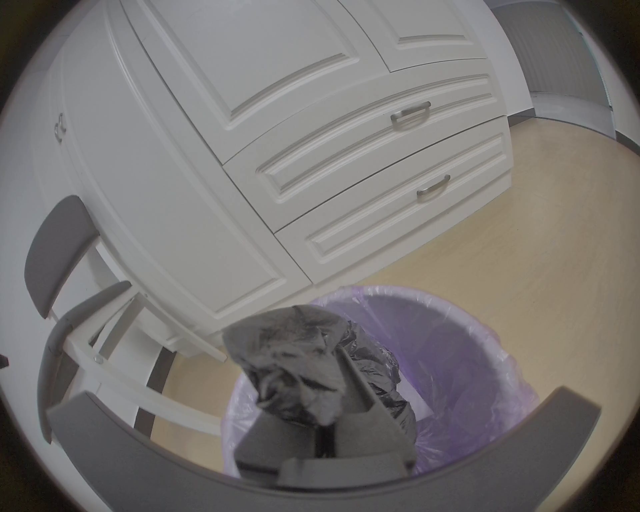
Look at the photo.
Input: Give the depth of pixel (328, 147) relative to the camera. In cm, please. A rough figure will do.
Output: 31 cm
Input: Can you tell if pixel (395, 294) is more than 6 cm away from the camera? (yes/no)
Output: yes
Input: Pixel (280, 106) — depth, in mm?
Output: 255 mm
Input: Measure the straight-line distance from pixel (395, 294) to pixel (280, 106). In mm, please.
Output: 359 mm
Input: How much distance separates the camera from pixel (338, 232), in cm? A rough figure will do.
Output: 40 cm
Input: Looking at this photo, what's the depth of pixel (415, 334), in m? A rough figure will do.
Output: 0.13 m
